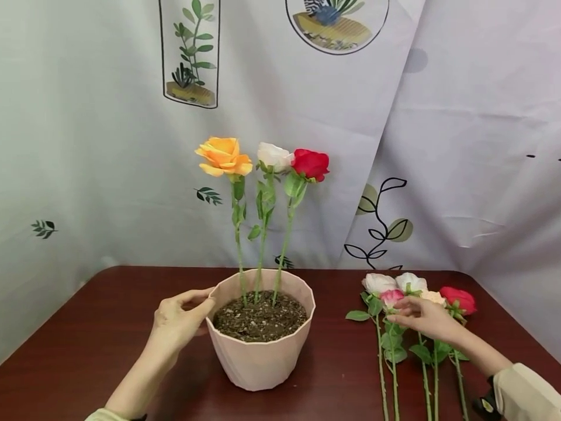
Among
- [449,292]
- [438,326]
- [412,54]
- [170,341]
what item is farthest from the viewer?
[449,292]

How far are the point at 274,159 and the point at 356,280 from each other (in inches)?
17.13

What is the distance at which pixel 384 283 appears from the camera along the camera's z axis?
2.015 feet

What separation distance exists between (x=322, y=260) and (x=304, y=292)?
10.27 inches

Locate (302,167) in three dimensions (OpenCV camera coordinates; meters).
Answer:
(0.040, -0.085, 0.477)

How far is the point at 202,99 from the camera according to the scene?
1.737ft

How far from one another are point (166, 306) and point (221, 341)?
9.4cm

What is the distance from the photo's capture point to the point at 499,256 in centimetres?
58.3

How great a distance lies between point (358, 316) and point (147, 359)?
16.36 inches

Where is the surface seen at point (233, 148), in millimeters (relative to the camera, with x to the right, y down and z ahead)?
(-73, -108, 432)

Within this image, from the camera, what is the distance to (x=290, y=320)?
0.45 m

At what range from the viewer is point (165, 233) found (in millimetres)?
661

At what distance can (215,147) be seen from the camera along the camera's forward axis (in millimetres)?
427

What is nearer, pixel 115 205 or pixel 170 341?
pixel 170 341

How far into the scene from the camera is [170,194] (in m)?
0.64

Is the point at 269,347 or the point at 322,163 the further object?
the point at 322,163

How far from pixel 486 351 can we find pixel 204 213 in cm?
58.8

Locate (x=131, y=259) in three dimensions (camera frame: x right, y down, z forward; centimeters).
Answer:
(-35.9, 13.1, 69.3)

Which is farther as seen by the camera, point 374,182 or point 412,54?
point 374,182

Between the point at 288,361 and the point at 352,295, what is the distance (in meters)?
0.28

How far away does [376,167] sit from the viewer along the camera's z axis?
2.009 feet

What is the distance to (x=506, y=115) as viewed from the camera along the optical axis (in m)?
0.48

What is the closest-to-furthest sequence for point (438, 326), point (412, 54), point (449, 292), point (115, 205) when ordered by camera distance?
1. point (438, 326)
2. point (412, 54)
3. point (449, 292)
4. point (115, 205)
